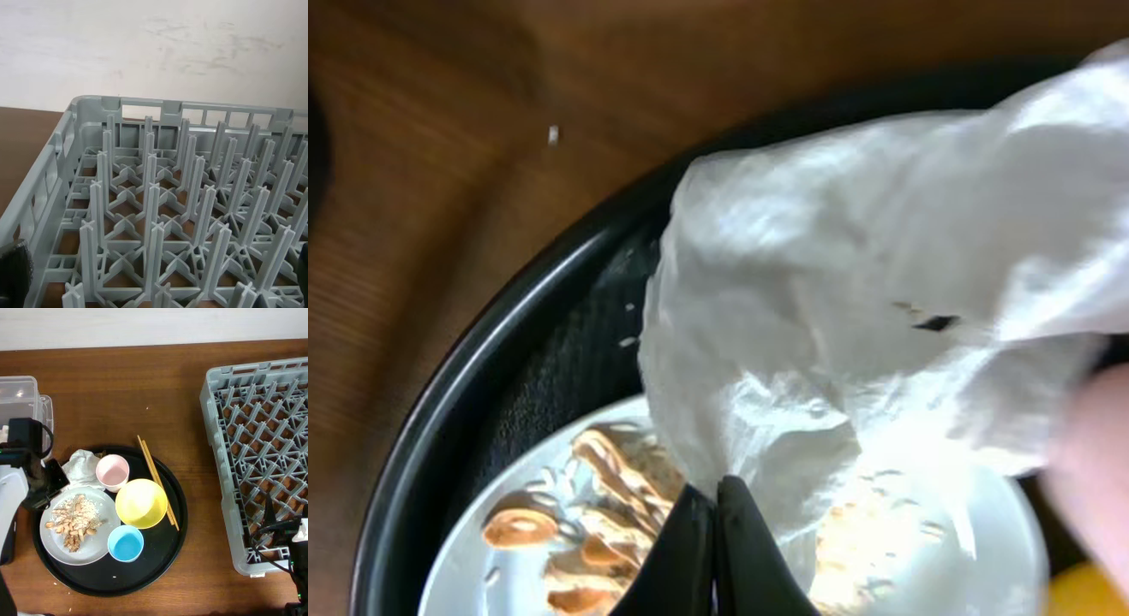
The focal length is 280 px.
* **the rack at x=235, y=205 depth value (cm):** 35.0
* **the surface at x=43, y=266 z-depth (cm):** 25.6
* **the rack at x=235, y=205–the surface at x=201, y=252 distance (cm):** 9.0
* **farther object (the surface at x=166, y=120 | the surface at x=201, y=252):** surface at x=166, y=120
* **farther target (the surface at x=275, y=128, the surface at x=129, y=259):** surface at x=275, y=128
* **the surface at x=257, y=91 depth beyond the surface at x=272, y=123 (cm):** 13.3
